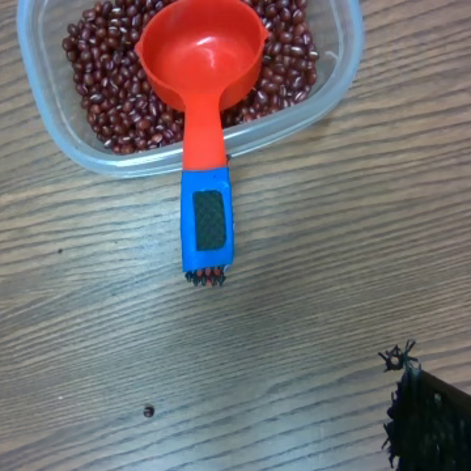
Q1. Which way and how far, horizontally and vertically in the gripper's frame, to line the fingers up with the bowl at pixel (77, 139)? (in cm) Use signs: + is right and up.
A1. (-5.7, 2.7)

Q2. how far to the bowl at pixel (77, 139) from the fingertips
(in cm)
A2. 15.0

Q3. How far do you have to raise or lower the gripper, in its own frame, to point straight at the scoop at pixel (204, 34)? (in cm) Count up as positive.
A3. 7.4

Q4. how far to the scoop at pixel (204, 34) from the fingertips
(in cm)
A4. 20.6

